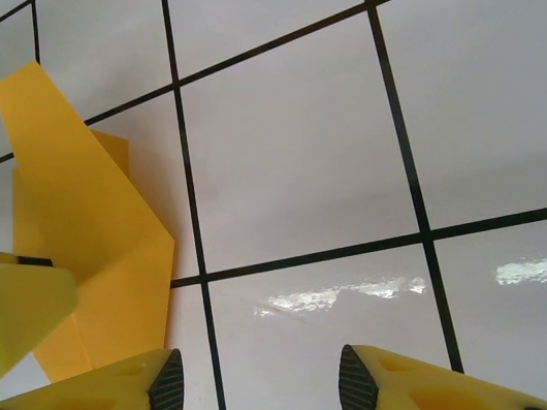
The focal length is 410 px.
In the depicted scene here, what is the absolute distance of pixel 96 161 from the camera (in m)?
0.173

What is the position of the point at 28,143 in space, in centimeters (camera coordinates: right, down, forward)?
(-10.4, -2.6, 16.7)

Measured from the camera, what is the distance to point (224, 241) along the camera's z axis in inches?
7.45

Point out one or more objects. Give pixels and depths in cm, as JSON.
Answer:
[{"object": "tabletop", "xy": [304, 172], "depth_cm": 17.9}]

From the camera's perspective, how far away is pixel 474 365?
0.146 metres

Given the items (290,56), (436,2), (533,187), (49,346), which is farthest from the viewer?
(49,346)

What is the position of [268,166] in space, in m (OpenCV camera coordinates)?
(-0.002, -0.017, 0.185)

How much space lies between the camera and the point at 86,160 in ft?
0.563

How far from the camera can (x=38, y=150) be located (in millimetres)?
168

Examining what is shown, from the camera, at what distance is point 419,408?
0.225ft

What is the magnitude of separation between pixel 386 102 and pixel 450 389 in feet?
0.408

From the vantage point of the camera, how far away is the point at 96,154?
6.80 inches

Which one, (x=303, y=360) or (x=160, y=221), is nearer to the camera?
(x=303, y=360)

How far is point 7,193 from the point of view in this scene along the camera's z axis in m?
0.252

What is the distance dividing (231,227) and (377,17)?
0.361 feet

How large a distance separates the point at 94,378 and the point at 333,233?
116 millimetres

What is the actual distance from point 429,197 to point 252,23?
11.6cm

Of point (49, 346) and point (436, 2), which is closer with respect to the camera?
point (436, 2)
